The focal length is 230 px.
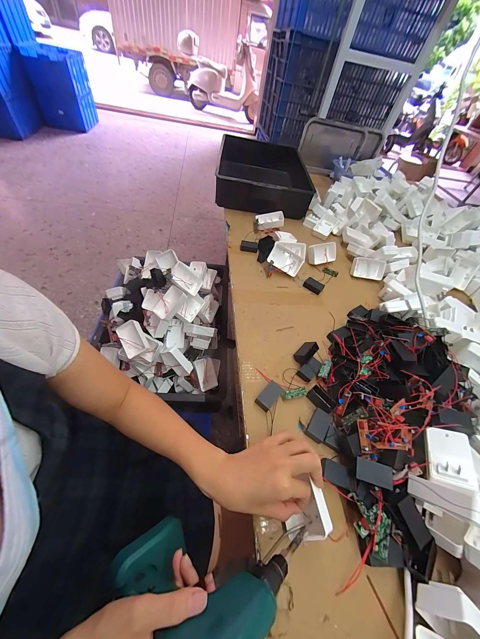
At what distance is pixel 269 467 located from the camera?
0.917 feet

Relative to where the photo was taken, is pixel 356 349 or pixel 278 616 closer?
pixel 278 616

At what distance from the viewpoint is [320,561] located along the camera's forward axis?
0.298 m

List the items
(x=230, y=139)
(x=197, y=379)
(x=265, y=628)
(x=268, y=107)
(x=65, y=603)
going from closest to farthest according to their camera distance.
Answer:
(x=265, y=628) < (x=65, y=603) < (x=197, y=379) < (x=230, y=139) < (x=268, y=107)

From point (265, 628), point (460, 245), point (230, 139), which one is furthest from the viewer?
point (230, 139)

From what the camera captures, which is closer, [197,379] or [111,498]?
[111,498]

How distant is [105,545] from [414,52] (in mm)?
2150

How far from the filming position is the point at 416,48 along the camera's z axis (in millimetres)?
1150

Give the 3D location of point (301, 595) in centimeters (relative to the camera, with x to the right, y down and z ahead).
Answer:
(7.4, 33.0, 27.6)

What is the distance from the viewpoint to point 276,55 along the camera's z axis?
1211 millimetres

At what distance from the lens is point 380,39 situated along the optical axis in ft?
3.659

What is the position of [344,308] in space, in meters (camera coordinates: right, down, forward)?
(0.266, -0.028, 0.592)

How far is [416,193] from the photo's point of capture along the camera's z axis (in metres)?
0.895

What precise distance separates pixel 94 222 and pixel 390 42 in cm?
212.1

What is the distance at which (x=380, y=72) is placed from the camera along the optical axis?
1056 mm

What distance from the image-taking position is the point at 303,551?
30.2 cm

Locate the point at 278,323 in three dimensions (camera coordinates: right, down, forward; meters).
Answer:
(0.089, 0.008, 0.533)

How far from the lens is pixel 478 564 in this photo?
26.9 centimetres

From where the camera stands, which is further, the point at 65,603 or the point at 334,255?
the point at 334,255

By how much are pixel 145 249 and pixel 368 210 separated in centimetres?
152.0

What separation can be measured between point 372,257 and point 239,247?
15.34 inches

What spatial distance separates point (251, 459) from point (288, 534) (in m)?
0.103

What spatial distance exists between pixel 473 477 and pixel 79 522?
22.35 inches
